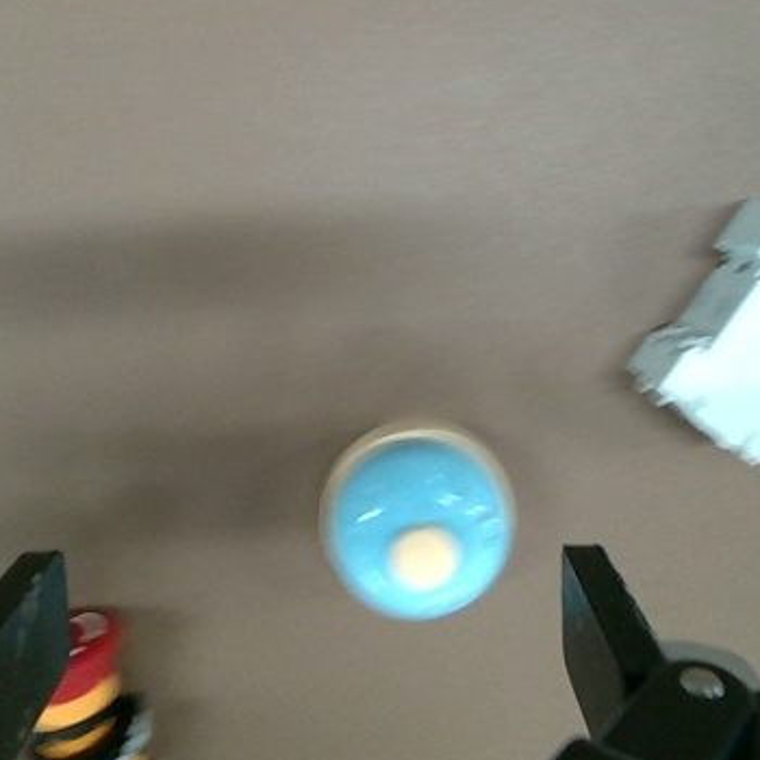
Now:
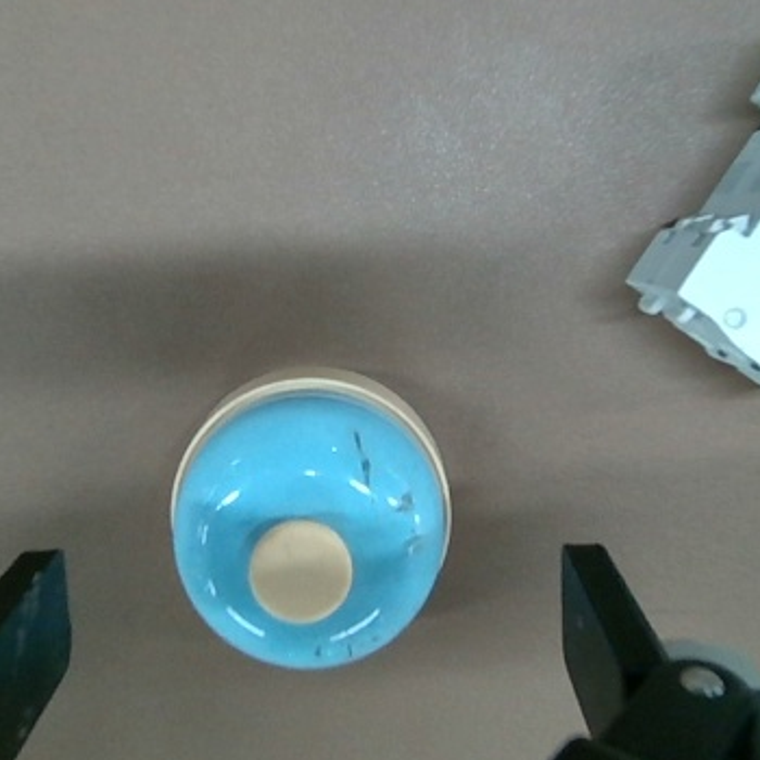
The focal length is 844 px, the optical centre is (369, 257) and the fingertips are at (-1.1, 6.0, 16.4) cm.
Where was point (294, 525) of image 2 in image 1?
[418, 529]
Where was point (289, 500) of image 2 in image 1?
[415, 513]
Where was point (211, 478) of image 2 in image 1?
[361, 494]
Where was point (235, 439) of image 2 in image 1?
[378, 469]
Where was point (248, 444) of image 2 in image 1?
[387, 473]
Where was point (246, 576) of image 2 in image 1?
[385, 560]
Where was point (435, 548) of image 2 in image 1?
[503, 545]
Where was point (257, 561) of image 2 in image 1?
[394, 550]
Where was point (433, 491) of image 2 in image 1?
[503, 508]
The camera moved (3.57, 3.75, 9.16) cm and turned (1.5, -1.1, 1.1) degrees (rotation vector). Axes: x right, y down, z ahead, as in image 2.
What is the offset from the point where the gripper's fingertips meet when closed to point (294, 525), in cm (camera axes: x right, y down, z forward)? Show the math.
In image 1: (418, 529)
Lens distortion: small
With the camera's turn undone = (418, 529) rotated by (-1.5, 1.1, -1.1) degrees = (440, 553)
Disparity in x = 440 − 294 = 146 px
Pixels from centre = 440 − 369 = 71 px
Depth = (focal length × move right − pixels from centre × move ahead) / disparity = (844 × 3.57 − 71 × 9.16) / 146 = (3013.08 − 650.36) / 146 = 2362.72 / 146 = 16.2 cm
Right of the camera = (x − centre x) × depth / focal length = (294 − 369) × 16.2 / 844 = -1.4 cm
Down from the camera = (y − centre y) × depth / focal length = (525 − 257) × 16.2 / 844 = 5.1 cm
From the fingertips = (right, down, depth) − fingertips = (-1.4, 5.1, 16.2) − (-1.1, 6.0, 16.4) = (-0.3, -0.9, -0.2) cm
Would the fingertips close on that exact spot? yes
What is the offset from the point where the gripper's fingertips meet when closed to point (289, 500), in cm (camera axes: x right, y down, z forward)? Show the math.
In image 1: (415, 513)
Lens distortion: small
With the camera's turn undone = (415, 513) rotated by (-1.5, 1.1, -1.1) degrees = (437, 537)
Disparity in x = 437 − 289 = 148 px
Pixels from centre = 437 − 369 = 68 px
Depth = (focal length × move right − pixels from centre × move ahead) / disparity = (844 × 3.57 − 68 × 9.16) / 148 = (3013.08 − 622.88) / 148 = 2390.2 / 148 = 16.1 cm
Right of the camera = (x − centre x) × depth / focal length = (289 − 369) × 16.1 / 844 = -1.5 cm
Down from the camera = (y − centre y) × depth / focal length = (500 − 257) × 16.1 / 844 = 4.6 cm
From the fingertips = (right, down, depth) − fingertips = (-1.5, 4.6, 16.1) − (-1.1, 6.0, 16.4) = (-0.4, -1.4, -0.3) cm
Would the fingertips close on that exact spot? maybe
